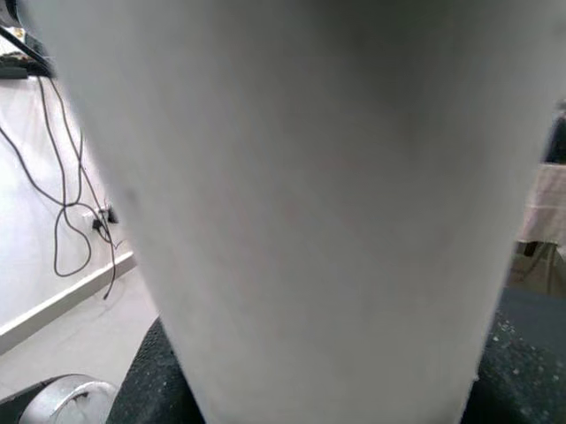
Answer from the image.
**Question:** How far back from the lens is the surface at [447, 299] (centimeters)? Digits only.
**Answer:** 5.0

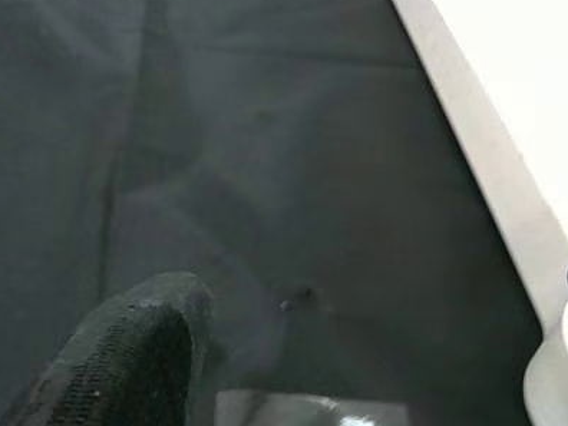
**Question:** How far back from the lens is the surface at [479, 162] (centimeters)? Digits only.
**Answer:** 24.7

